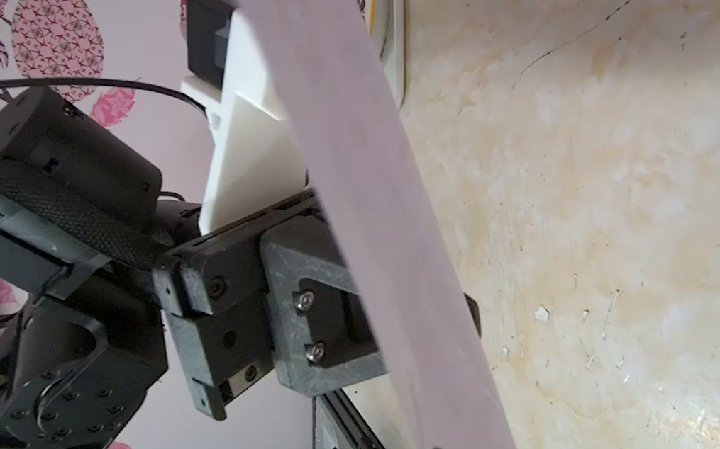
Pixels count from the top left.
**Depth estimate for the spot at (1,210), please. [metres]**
0.203 m

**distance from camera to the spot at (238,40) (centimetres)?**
16.1 cm

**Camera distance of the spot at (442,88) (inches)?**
16.7 in

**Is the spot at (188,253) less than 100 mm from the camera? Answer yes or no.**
No

